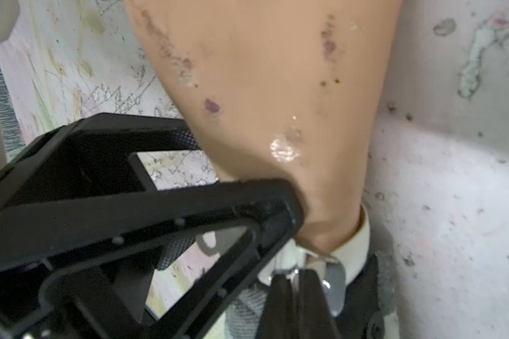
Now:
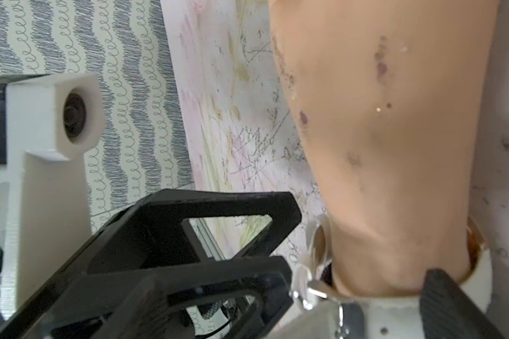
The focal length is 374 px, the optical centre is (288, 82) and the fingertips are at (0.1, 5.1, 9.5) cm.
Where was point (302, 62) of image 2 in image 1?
[205, 42]
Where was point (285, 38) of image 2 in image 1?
[168, 15]
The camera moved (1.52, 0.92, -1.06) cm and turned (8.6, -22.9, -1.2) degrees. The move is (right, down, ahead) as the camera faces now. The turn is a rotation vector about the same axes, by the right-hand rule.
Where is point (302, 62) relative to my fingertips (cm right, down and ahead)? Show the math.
In image 1: (205, 42)
Lens distortion: small
Corrected for the turn = (205, 42) rotated by (-8.6, 22.9, 1.2) degrees = (357, 99)
Shift in x = 357 - 302 = 55 px
Pixels from centre = 357 - 288 = 69 px
Depth = (focal length * move right - pixels from centre * move ahead) / shift = (374 * 1.52 - 69 * (-1.06)) / 55 = (568.48 - (-73.14)) / 55 = 641.62 / 55 = 11.7 cm
Right of the camera = (x - centre x) * depth / focal length = (302 - 288) * 11.7 / 374 = 0.4 cm
Down from the camera = (y - centre y) * depth / focal length = (62 - 82) * 11.7 / 374 = -0.6 cm
Offset = (right, down, depth) - fingertips = (0.4, -0.6, 11.7) - (0.1, 5.1, 9.5) = (0.3, -5.7, 2.2) cm
Would the fingertips close on that exact spot? no
